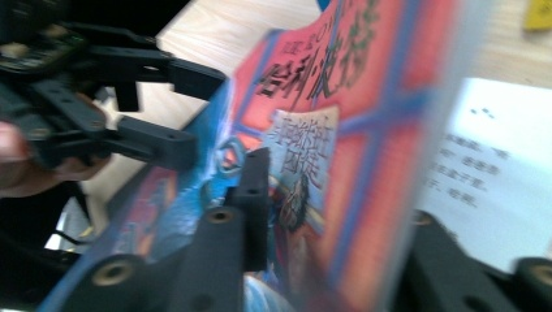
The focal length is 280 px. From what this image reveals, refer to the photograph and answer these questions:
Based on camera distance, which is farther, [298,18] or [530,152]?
[298,18]

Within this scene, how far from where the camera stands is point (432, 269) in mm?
55

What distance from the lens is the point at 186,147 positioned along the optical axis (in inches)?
5.66

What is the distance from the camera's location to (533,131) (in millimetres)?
136

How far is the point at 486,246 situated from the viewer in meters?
0.124

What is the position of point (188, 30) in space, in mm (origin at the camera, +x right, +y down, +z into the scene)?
(-121, -176, 392)

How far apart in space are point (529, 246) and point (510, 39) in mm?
120

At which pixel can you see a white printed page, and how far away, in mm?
(481, 156), 142 mm

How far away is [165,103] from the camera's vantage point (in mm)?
319

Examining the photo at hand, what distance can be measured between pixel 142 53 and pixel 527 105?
0.731ft

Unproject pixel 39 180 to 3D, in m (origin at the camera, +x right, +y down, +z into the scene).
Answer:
(-0.177, 0.018, 0.211)

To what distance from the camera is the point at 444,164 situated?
0.149 metres

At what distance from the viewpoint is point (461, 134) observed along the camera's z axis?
0.152 metres

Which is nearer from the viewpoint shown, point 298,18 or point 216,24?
point 298,18

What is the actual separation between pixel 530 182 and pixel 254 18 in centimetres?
29.2

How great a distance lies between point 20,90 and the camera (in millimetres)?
144

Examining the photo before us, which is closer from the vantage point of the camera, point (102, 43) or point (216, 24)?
point (102, 43)

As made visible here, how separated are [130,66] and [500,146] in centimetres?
21.6
